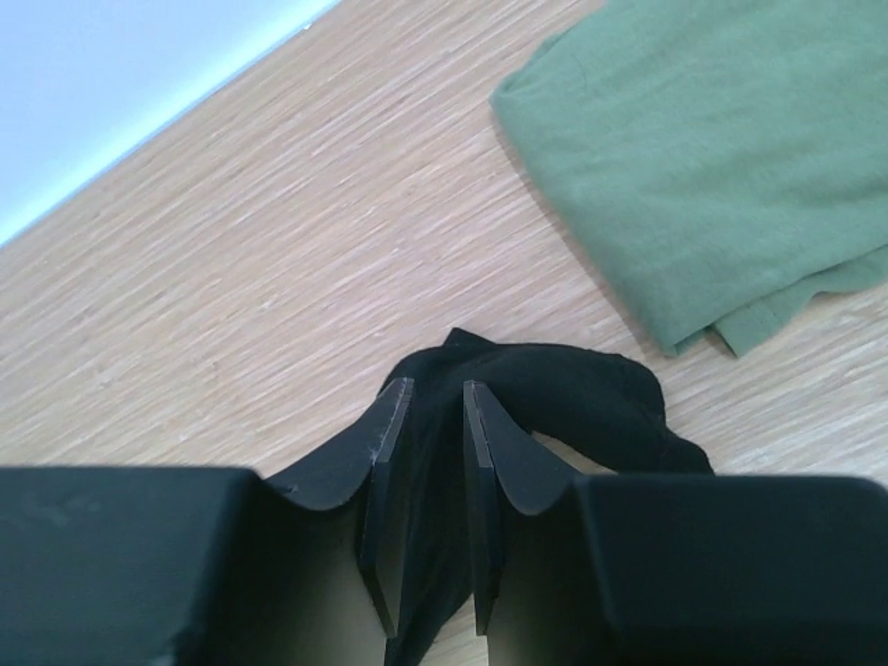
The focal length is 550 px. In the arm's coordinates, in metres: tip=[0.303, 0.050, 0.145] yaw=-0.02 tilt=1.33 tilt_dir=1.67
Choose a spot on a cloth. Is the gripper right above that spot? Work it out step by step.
Cloth: pixel (597, 401)
Spot straight below the gripper: (558, 475)
Error right in the picture ≈ 0.023 m
Error up in the picture ≈ 0.029 m
Picture right, in the arm's axes = (cos(yaw), sin(yaw)) = (cos(-0.02), sin(-0.02)) = (1.000, -0.020)
Picture up, in the arm's axes = (-sin(yaw), cos(yaw)) = (0.020, 1.000)
Move = error right × picture right + error up × picture up = 0.023 × (1.000, -0.020) + 0.029 × (0.020, 1.000) = (0.024, 0.029) m
Goal = tip + move = (0.303, 0.050) + (0.024, 0.029) = (0.327, 0.079) m
Length of the move = √(0.024² + 0.029²) = 0.038 m
Lined up (within 0.02 m)? 0.038 ≥ 0.02, so no
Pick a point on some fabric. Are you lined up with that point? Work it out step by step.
Fabric: pixel (704, 138)
Spot straight below the gripper: (558, 475)
Error right in the picture ≈ 0.090 m
Error up in the picture ≈ 0.145 m
Picture right, in the arm's axes = (cos(yaw), sin(yaw)) = (cos(-0.02), sin(-0.02)) = (1.000, -0.020)
Picture up, in the arm's axes = (-sin(yaw), cos(yaw)) = (0.020, 1.000)
Move = error right × picture right + error up × picture up = 0.090 × (1.000, -0.020) + 0.145 × (0.020, 1.000) = (0.093, 0.143) m
Goal = tip + move = (0.303, 0.050) + (0.093, 0.143) = (0.396, 0.193) m
Length of the move = √(0.093² + 0.143²) = 0.171 m
Lined up (within 0.02 m)? 0.171 ≥ 0.02, so no
